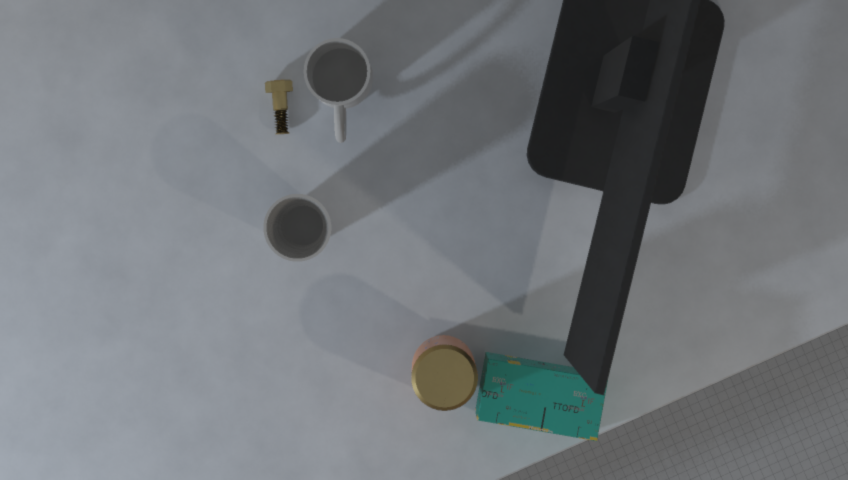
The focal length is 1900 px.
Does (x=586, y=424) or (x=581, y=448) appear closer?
(x=586, y=424)

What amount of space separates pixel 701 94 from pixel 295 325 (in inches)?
19.24

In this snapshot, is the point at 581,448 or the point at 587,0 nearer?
the point at 587,0

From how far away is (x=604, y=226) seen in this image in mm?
1815

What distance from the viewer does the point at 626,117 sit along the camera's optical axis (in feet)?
6.088

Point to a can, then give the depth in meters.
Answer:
[444, 373], 1.873 meters

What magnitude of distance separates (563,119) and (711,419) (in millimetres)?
840

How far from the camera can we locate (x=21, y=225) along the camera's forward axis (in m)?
1.990

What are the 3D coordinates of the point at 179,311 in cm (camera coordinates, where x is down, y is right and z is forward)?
(7.5, -25.7, 199.3)

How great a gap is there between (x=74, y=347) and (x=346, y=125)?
1.216 feet

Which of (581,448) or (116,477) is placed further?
(581,448)

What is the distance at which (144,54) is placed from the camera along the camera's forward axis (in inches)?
78.14

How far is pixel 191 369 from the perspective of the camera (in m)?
1.995

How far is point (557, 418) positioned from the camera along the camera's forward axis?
191.7 cm

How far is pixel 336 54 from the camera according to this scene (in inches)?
77.99

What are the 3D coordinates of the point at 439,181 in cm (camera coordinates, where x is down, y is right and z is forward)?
(-6.1, 1.6, 198.9)

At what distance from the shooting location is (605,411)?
1997 millimetres

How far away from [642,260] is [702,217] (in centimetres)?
7.7

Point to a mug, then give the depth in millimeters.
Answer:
[338, 78], 1982 millimeters
